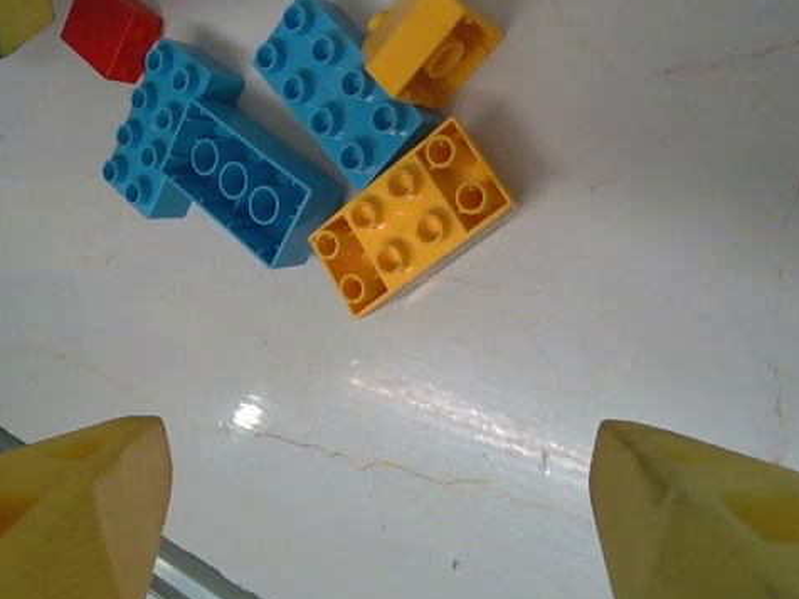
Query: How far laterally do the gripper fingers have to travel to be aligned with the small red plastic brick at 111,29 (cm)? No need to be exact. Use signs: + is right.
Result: -11
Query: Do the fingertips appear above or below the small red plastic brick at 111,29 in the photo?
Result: below
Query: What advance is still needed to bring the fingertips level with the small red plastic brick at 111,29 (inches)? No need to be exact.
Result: 8
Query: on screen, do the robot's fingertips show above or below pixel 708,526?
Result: above
